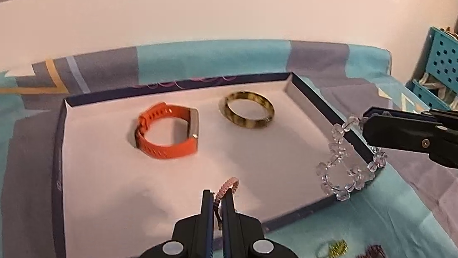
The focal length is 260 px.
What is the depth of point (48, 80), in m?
0.27
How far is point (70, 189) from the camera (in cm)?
19.3
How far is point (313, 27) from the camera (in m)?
0.42
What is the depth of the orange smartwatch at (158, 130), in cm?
24.8
